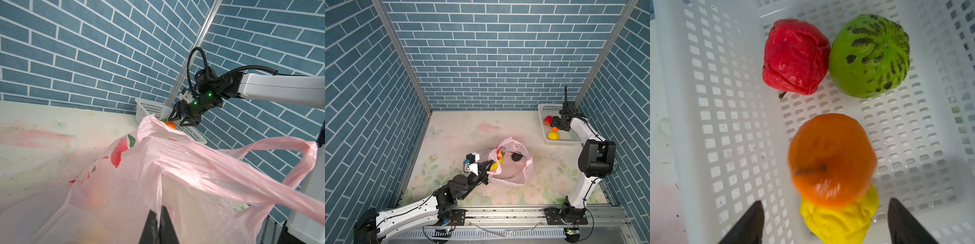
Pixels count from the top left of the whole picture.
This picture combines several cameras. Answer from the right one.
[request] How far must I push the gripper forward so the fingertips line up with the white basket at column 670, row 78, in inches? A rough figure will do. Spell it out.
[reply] two inches
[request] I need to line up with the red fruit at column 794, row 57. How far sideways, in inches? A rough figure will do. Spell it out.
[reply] one inch to the left
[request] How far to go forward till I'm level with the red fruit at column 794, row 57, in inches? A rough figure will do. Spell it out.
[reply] four inches
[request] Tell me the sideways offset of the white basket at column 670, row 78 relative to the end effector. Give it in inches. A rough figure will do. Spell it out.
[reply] four inches to the left
